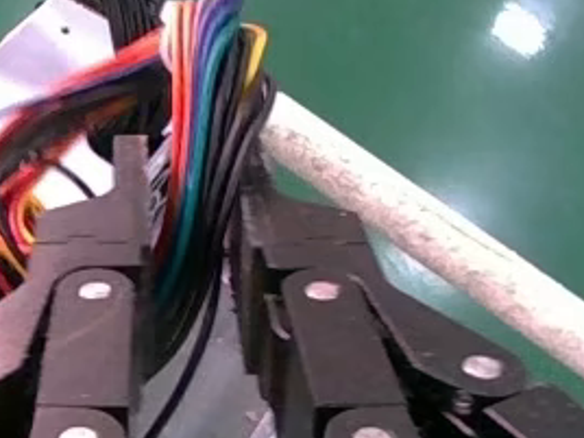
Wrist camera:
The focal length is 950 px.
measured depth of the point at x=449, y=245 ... 43 centimetres
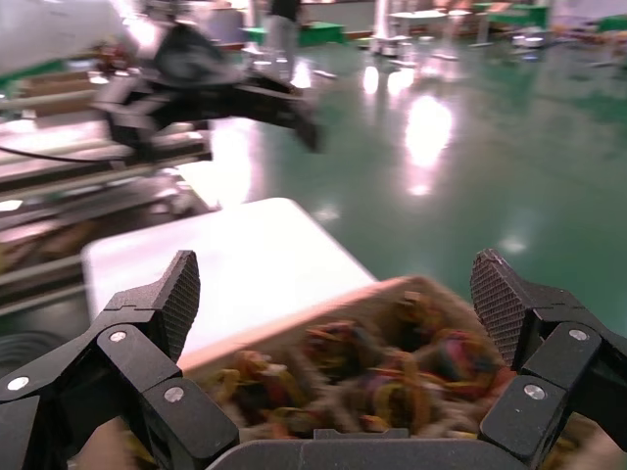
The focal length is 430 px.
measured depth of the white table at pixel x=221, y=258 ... 97 centimetres
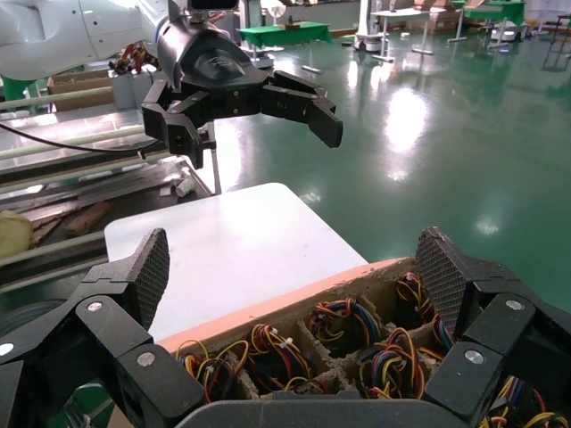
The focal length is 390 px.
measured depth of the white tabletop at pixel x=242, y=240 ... 96 centimetres
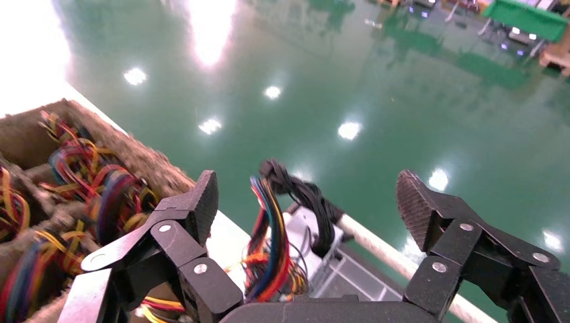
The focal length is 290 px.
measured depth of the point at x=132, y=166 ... 37 centimetres
